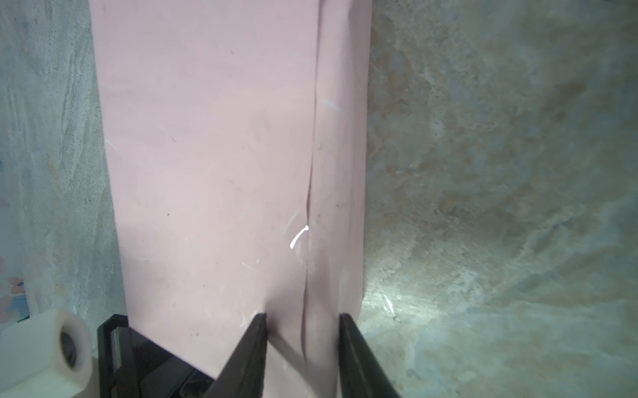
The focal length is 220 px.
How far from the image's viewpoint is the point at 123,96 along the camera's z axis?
0.390ft

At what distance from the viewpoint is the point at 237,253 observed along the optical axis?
0.316ft

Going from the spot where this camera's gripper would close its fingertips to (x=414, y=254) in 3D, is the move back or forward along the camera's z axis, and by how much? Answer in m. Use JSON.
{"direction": "forward", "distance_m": 0.045}

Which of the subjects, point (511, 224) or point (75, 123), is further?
point (75, 123)

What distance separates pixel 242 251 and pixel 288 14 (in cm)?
8.4

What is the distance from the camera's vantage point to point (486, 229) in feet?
0.403

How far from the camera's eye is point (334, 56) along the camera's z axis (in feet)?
0.228

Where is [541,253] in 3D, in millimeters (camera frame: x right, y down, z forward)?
(123, 26, 115)

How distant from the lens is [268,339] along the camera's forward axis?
3.55 inches

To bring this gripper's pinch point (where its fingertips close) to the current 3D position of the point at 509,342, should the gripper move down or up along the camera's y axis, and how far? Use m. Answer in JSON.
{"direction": "down", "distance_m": 0.025}

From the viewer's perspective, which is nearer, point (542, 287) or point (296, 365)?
point (296, 365)

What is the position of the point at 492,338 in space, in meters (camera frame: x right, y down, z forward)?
(0.110, 0.075, 0.128)

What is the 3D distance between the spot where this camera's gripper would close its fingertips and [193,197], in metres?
0.072

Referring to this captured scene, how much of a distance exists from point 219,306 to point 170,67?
10.7cm

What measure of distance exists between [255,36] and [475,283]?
0.531 ft

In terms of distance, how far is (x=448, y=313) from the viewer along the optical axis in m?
0.136

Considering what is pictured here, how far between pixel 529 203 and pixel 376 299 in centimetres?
9.8

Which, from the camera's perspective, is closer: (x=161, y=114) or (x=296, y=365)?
(x=296, y=365)

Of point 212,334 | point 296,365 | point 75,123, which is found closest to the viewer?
point 296,365

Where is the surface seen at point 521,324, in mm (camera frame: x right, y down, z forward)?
(120, 64, 122)

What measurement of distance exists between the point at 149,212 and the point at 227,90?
0.076 metres

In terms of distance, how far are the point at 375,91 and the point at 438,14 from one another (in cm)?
4.5

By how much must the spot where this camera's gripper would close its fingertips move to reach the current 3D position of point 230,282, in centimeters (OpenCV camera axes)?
(-3.1, -1.5, 0.6)

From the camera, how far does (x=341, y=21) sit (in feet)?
0.222

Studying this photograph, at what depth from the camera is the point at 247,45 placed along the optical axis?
84 mm

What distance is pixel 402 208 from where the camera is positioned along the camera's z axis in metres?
0.139

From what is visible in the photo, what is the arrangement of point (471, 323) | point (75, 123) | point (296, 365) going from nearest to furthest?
point (296, 365)
point (471, 323)
point (75, 123)
